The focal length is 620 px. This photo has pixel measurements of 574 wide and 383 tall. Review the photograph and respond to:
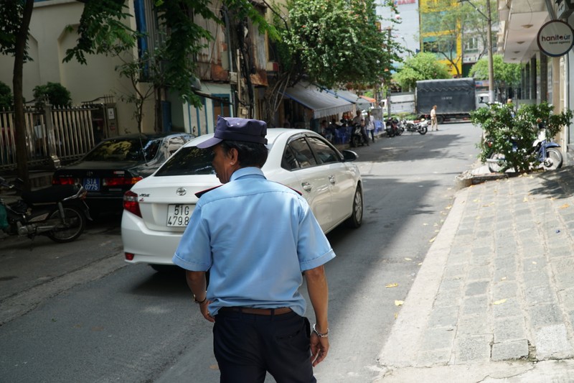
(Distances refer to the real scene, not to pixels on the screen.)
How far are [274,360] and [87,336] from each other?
3.06 meters

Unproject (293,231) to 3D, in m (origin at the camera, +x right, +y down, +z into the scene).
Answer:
(0.02, 0.16, 2.52)

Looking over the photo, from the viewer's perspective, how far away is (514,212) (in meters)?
8.42

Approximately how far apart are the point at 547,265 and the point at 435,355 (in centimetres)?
208

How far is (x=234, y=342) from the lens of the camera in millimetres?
2498

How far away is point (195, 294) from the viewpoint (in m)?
2.81

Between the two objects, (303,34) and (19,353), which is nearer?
(19,353)

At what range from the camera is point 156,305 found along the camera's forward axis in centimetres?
582

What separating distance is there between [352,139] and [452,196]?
18.5m

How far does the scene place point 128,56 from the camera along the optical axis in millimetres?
16875

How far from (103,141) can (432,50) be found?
2598 inches

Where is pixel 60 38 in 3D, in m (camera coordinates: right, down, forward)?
(-6.49, -4.38, 17.80)

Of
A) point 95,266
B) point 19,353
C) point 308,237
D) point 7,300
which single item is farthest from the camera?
point 95,266

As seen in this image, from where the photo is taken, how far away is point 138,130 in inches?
685

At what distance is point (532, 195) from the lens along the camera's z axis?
927 centimetres

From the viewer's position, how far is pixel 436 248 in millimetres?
7414

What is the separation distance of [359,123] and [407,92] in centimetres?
2888

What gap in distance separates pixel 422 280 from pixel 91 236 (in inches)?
215

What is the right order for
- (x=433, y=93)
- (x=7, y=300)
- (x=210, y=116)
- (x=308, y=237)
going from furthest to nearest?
(x=433, y=93) → (x=210, y=116) → (x=7, y=300) → (x=308, y=237)

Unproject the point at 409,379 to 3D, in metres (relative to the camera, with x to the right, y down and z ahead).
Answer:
(0.78, 1.20, 3.96)

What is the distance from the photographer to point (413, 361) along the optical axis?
4.20 metres

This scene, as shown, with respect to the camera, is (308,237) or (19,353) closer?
(308,237)

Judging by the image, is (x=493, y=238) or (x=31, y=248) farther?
(x=31, y=248)
